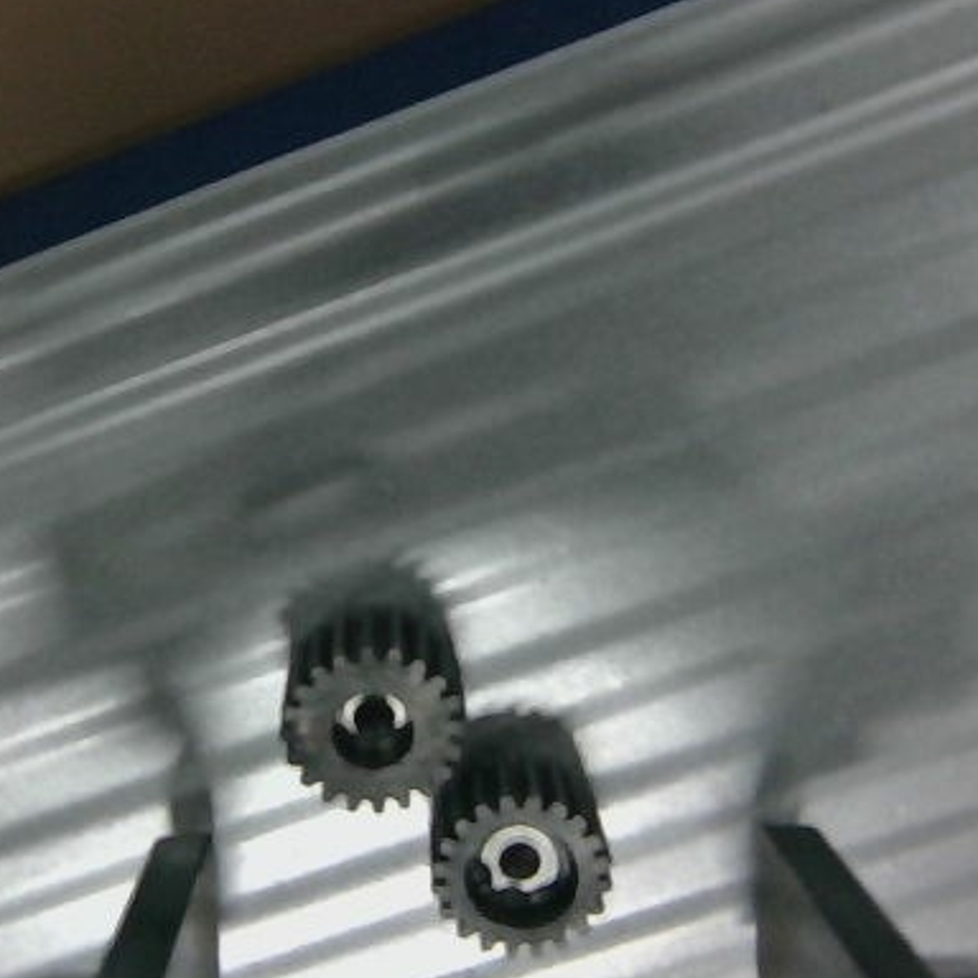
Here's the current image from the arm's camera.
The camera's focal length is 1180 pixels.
Q: How does the arm need to move the fingertips, in the gripper frame, to reach the small black toothed gear @ (518, 836)? (in mm) Answer in a sentence.
A: Expressed in the hand's own frame, the displacement to the small black toothed gear @ (518, 836) is 3 millimeters right, 14 millimeters up and 16 millimeters back.
